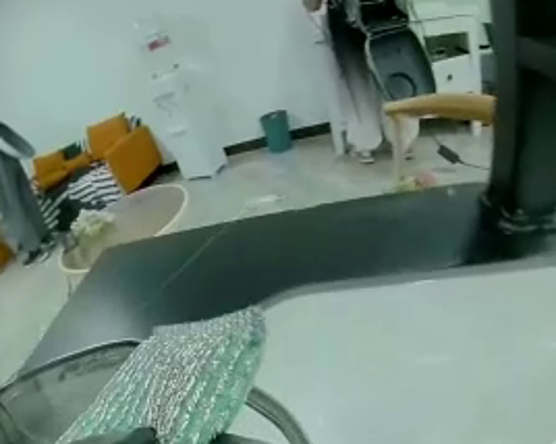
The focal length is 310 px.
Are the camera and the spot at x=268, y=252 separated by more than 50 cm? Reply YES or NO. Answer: NO
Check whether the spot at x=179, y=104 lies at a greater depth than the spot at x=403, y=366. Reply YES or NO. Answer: YES
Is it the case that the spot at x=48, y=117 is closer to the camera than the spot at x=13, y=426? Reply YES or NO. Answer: NO
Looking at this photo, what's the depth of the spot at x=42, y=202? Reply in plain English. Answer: Roughly 247.0 cm from the viewpoint.
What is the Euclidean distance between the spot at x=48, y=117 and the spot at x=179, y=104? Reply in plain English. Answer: Estimated: 156.7 cm.
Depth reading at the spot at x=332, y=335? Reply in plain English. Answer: 19.1 cm from the camera.
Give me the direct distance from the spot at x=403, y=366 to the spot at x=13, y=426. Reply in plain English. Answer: Straight line: 26.3 cm.
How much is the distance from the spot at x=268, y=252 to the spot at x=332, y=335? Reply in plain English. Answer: 8.9 cm
